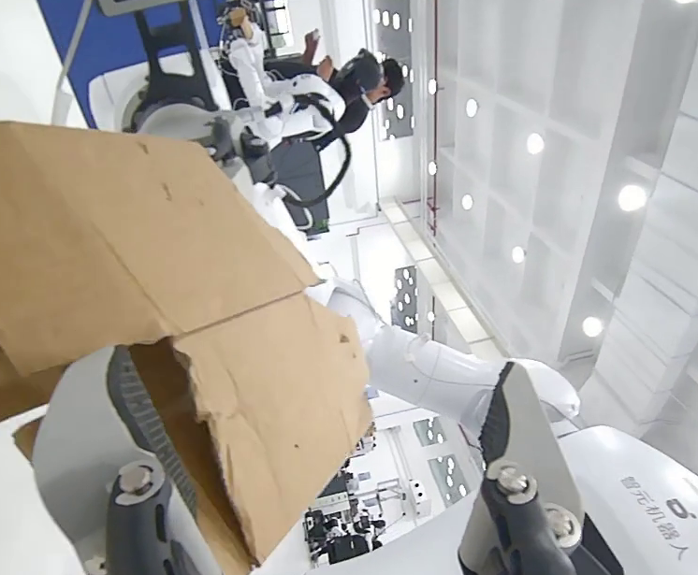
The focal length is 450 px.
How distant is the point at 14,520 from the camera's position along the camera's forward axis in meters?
0.270

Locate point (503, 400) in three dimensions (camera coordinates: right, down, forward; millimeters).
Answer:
(39, 28, 107)

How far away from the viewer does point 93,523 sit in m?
0.075

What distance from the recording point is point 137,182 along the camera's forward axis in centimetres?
16.5

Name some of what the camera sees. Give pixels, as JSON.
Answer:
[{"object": "carton", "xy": [87, 243]}]

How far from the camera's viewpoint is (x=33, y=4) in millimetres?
507

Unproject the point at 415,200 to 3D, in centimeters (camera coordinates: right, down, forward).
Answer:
(107.9, -137.3, 753.2)

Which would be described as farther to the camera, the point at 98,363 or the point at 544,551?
the point at 98,363

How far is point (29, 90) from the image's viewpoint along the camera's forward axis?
461 millimetres

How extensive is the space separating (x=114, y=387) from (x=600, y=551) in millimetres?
397

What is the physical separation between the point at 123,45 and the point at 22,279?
3.071 feet

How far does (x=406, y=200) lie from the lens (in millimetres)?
7470

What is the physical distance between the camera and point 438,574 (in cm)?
36.2

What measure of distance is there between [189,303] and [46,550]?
282 mm

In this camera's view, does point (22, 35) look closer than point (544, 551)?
No

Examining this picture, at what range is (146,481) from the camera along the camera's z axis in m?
0.077

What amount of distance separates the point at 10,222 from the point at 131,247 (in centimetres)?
3.2
